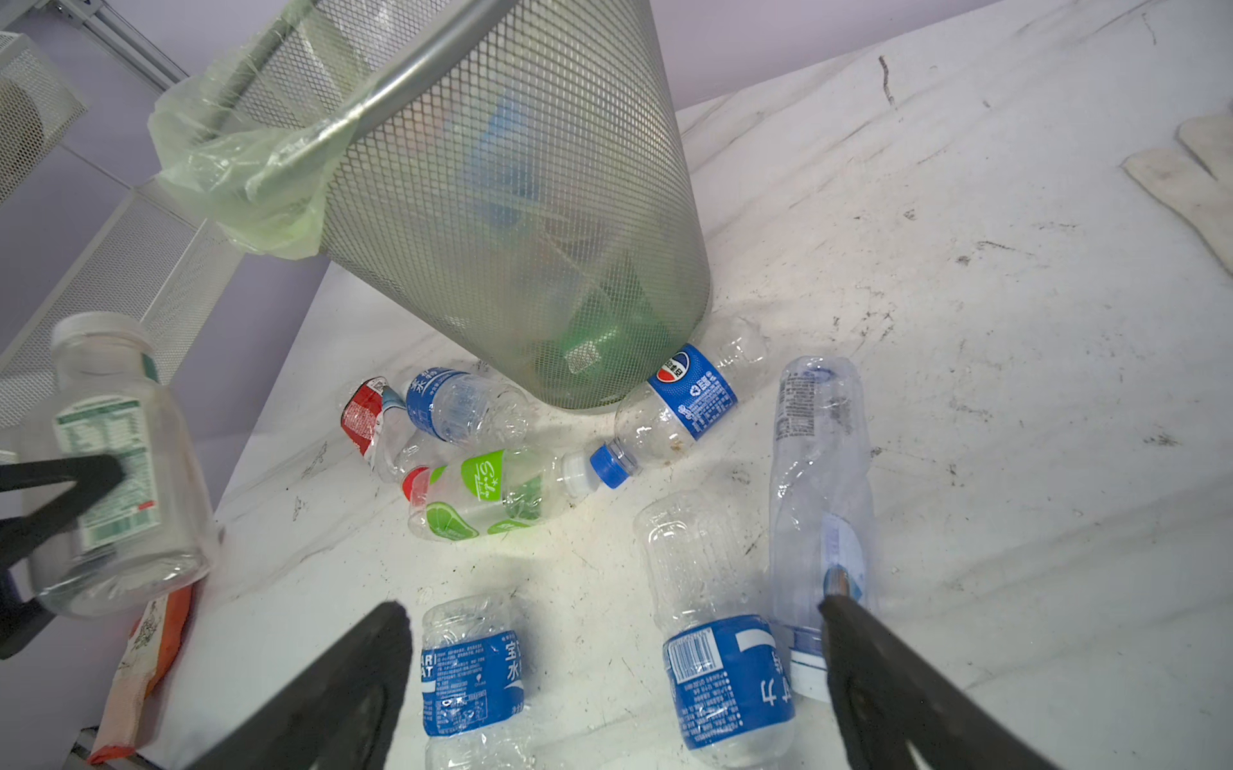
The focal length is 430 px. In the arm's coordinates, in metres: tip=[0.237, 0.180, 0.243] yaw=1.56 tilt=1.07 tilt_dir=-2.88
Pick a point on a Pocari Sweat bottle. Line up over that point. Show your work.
Pocari Sweat bottle: at (721, 659)
Where the gripper would land: (750, 633)
Gap right in the picture ≈ -0.015 m
Gap up in the picture ≈ -0.010 m
Picture right, in the arm's axes = (cos(yaw), sin(yaw)) = (cos(1.56), sin(1.56)) = (0.011, 1.000)
Picture up, in the arm's axes = (-sin(yaw), cos(yaw)) = (-1.000, 0.011)
Move = gap right × picture right + gap up × picture up = -0.015 × (0.011, 1.000) + (-0.010) × (-1.000, 0.011) = (0.010, -0.015) m
Target = tip + move = (0.237, 0.180) + (0.010, -0.015) = (0.247, 0.165) m
Distance to move = √(0.010² + (-0.015)²) = 0.018 m
Lined up before moving (within 0.02 m)? 0.018 < 0.02, so yes
